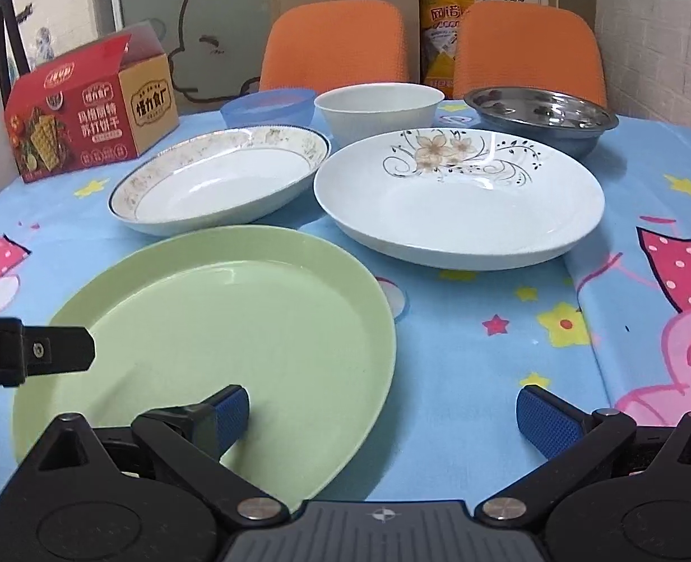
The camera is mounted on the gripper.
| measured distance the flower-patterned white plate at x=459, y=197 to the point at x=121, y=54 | 16 inches |
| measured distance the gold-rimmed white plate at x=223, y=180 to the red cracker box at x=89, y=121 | 10 inches |
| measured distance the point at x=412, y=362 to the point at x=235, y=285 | 4 inches |
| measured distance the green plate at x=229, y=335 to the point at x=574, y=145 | 11 inches |
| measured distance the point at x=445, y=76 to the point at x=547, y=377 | 47 inches |
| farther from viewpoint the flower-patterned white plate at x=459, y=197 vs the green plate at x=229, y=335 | The flower-patterned white plate |
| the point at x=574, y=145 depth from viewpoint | 11 inches |
